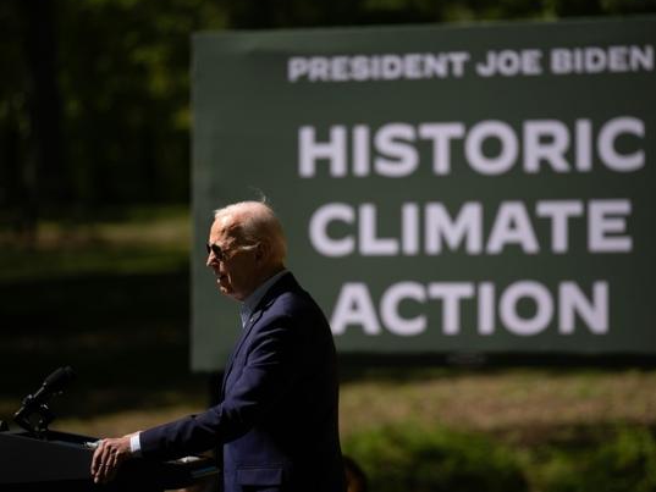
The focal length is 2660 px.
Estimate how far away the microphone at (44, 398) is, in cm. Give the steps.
Edge pixels: (62, 366), (28, 432)
True size across the line of sight ≈ 24.7 cm
Size in pixels = √((62 - 28)² + (432 - 366)²) = 74 px
Distance from the camera = focal length × true size / size in pixels = 2660 × 24.7 / 74 = 887.9 cm
